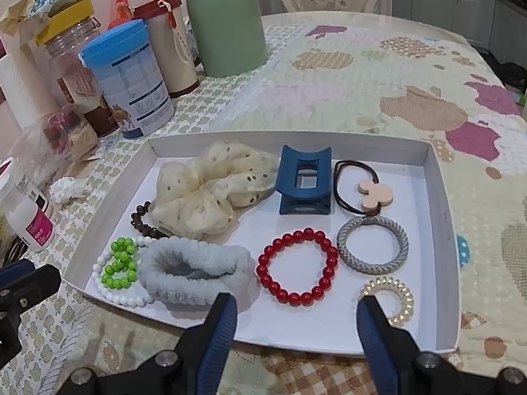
[request] Judging by the image, how wide do you think the grey fluffy scrunchie at [181, 270] is? Answer in centimetres. Just the number.
[reply] 4.6
[request] please estimate depth for the cream scrunchie at [200, 193]
Answer in centimetres. Just the number.
[reply] 26.2
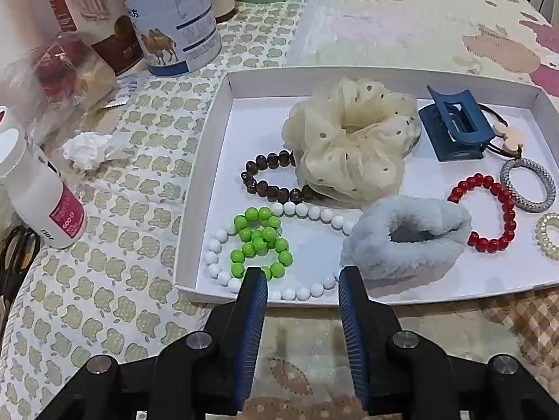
[request] Judging by the image, how wide do you think the cream scrunchie at [350, 136] is? Answer in centimetres. Just the number.
[reply] 9.0
[request] please estimate depth for the white tray
Answer in centimetres. Just the number.
[reply] 31.4
